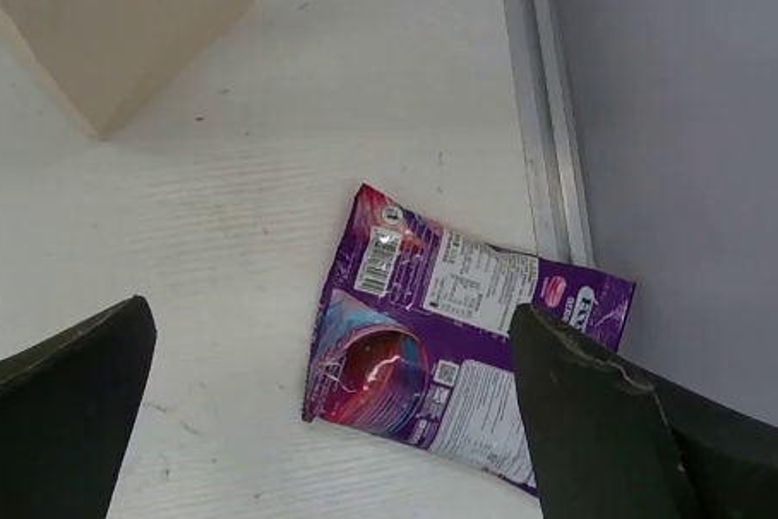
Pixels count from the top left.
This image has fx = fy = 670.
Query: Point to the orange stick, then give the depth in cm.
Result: I'd need a view that shows the orange stick, and this one doesn't.
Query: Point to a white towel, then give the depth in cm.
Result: I can't tell, because I don't see any white towel.
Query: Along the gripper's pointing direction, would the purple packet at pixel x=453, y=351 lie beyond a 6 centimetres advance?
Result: yes
